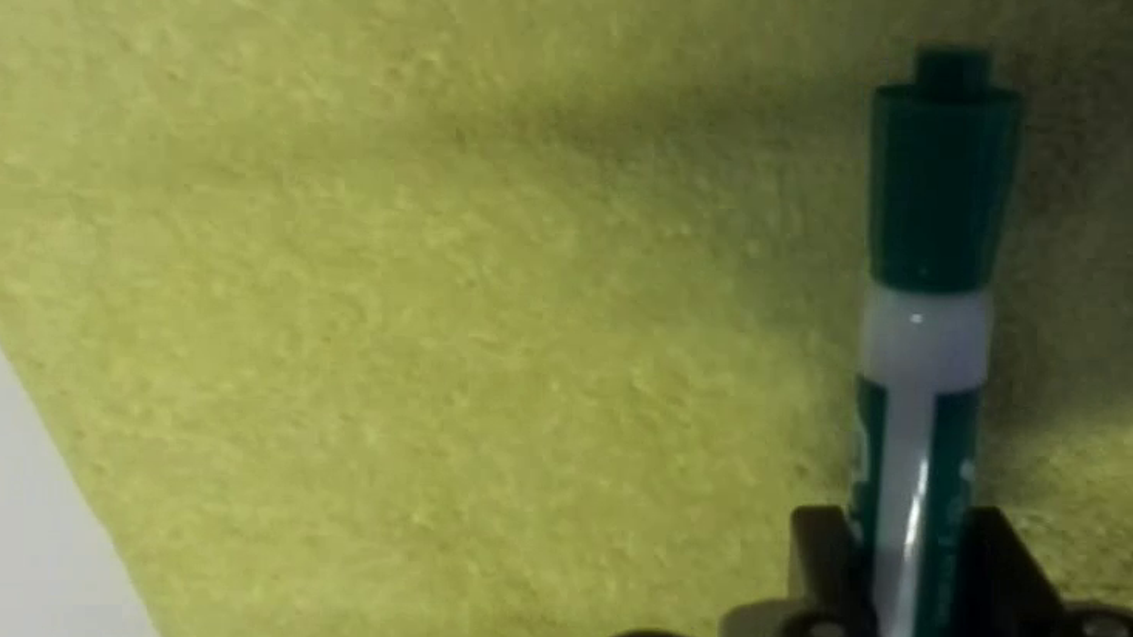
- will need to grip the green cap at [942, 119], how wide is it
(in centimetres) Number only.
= 1.7
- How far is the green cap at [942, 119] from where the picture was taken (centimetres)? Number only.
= 13.5
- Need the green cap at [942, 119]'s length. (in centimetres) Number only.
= 3.0
